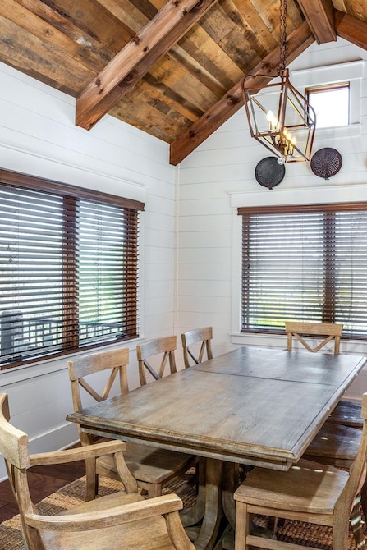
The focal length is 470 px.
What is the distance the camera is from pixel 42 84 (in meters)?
3.53

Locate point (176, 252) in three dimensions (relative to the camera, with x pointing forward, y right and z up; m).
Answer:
(5.49, -0.07, 0.26)

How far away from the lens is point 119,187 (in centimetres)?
446

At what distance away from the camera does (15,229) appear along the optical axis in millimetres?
3354

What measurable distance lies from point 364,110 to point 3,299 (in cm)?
365

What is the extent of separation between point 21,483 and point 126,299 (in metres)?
3.20

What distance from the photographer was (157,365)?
5.43 meters

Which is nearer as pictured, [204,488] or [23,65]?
[204,488]

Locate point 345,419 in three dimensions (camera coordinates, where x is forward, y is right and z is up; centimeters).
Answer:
(299, 102, -92)

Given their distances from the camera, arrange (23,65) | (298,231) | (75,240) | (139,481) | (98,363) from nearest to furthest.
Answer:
(139,481)
(98,363)
(23,65)
(75,240)
(298,231)

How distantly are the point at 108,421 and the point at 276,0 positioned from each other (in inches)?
144

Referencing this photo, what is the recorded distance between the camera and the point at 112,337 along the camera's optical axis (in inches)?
176

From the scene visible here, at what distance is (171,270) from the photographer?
5.40 metres

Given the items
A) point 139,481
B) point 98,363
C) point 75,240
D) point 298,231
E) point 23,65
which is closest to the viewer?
point 139,481

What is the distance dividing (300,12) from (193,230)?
7.86 feet

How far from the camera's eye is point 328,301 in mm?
4696

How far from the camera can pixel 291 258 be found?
4878mm

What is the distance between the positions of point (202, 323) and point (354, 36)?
3252mm

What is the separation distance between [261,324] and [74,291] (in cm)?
207

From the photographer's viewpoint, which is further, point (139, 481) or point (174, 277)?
point (174, 277)

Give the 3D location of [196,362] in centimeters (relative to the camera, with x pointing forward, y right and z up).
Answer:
(359, 10, -66)

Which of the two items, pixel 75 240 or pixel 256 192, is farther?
pixel 256 192

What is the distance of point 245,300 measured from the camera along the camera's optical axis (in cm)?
511
